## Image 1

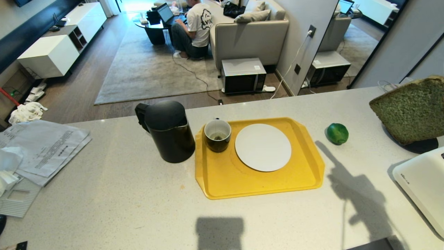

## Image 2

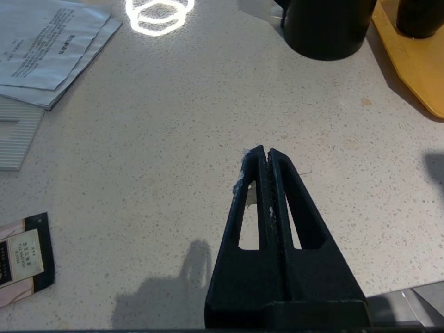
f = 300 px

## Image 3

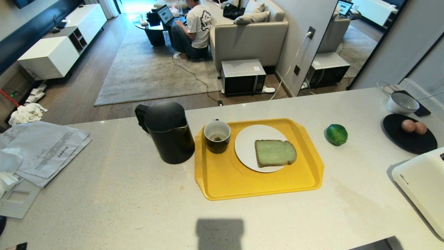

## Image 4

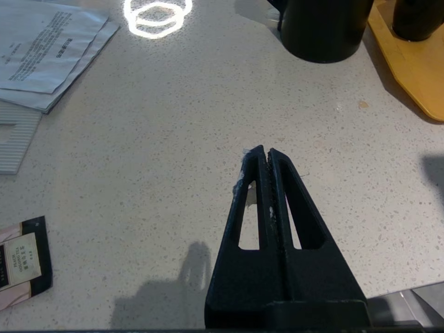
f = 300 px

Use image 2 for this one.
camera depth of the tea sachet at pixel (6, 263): 13 inches
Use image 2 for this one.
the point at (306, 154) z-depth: 15 inches
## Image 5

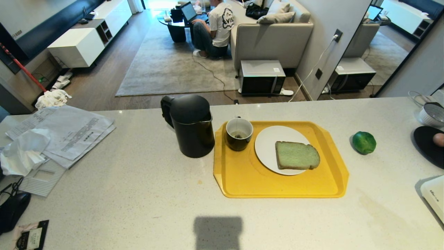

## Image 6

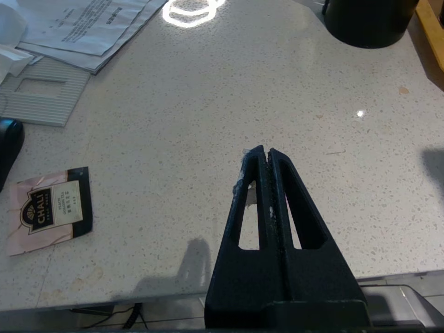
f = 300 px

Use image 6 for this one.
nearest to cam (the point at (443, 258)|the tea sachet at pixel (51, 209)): The point at (443, 258)
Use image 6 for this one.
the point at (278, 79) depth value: 17 inches
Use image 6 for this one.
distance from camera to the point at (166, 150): 15 inches
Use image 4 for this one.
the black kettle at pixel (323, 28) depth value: 16 inches
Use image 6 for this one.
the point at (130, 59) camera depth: 19 inches
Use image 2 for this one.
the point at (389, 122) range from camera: 16 inches
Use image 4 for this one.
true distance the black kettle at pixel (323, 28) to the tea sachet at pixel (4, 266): 19 inches
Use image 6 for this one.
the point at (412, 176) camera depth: 14 inches
